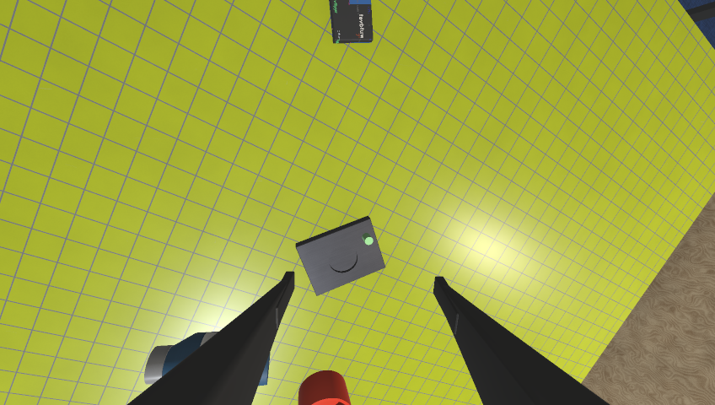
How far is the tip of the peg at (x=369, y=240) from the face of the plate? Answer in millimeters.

11

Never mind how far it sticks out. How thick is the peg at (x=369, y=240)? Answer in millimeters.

9

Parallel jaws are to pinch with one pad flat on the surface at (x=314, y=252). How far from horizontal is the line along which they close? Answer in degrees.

90

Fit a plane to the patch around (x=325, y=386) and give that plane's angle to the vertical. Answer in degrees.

2

